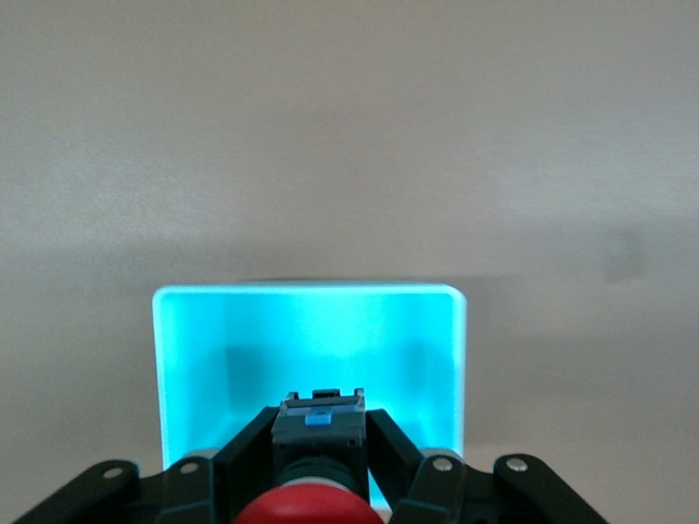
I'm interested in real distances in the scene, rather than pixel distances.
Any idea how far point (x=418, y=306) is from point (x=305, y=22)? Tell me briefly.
The estimated distance from point (x=305, y=22) to point (x=418, y=306) is 18.2 centimeters.
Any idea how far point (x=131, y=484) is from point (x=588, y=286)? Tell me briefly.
The estimated distance from point (x=588, y=286) to point (x=131, y=484) is 25.6 centimeters.
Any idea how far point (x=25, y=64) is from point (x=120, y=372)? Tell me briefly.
The estimated distance from point (x=120, y=372) to point (x=25, y=64) is 19.9 centimeters.
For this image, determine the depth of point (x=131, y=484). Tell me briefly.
Point (x=131, y=484) appears at a camera distance of 10.3 centimeters.
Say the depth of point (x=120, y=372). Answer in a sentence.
From the viewpoint of this photo, point (x=120, y=372) is 27.4 centimeters away.
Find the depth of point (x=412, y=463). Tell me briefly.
The camera is separated from point (x=412, y=463) by 11.2 centimeters.
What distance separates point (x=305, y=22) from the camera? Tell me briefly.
Point (x=305, y=22) sits 24.9 centimeters from the camera.
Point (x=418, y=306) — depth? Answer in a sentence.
From the viewpoint of this photo, point (x=418, y=306) is 25.7 centimeters away.
